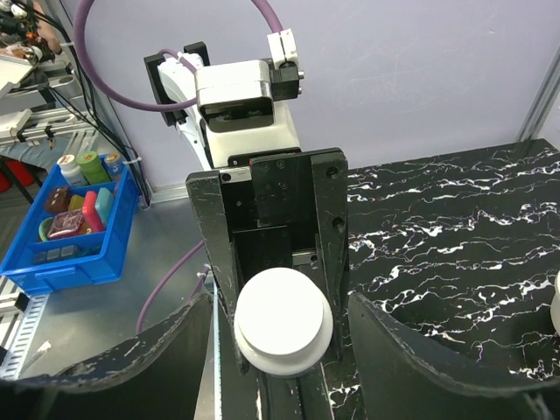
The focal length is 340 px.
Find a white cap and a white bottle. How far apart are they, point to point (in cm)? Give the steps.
White cap: pixel (283, 323), depth ≈ 14.9 cm
White bottle: pixel (71, 171), depth ≈ 69.9 cm
Difference across the image ≈ 45.7 cm
Depth difference = 69.9 - 14.9 = 55.0 cm
Straight-line distance = sqrt(difference across the image^2 + depth difference^2) = sqrt(45.7^2 + 55.0^2) = 71.5 cm
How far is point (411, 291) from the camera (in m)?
0.589
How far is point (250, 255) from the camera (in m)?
0.243
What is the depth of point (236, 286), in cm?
21.1
